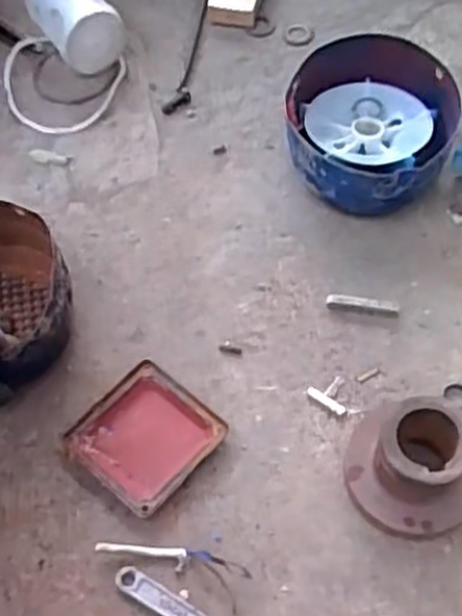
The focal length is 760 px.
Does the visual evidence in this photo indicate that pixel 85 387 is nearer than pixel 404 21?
Yes

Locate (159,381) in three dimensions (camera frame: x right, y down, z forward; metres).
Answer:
(-0.066, 0.070, 0.716)

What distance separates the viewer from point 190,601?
611 mm

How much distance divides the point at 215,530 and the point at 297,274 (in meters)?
0.28

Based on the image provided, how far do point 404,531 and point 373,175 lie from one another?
1.105 ft

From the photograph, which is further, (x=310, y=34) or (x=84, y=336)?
(x=310, y=34)

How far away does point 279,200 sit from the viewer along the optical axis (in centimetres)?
83.4

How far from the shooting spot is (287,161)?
2.794ft

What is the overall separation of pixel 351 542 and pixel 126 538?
0.630 ft

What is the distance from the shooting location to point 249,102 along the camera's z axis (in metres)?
0.91

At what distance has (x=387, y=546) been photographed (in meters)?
0.63

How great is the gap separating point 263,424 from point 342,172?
0.25 metres

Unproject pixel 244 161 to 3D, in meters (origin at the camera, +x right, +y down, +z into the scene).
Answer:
(0.015, -0.159, 0.867)

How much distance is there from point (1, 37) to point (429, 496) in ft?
2.51

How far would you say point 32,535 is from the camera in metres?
0.65

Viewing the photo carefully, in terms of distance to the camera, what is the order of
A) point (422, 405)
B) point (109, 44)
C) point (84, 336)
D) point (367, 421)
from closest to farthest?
point (422, 405) → point (367, 421) → point (84, 336) → point (109, 44)

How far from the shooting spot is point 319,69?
829 millimetres

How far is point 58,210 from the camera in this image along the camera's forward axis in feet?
2.78

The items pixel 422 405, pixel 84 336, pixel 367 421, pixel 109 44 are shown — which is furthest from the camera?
pixel 109 44

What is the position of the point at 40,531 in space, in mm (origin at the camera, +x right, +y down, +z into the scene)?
(-166, 195, 655)

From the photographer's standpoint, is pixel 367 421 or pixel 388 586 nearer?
pixel 388 586

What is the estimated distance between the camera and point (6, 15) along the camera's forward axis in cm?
102.2

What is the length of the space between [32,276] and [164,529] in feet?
1.03
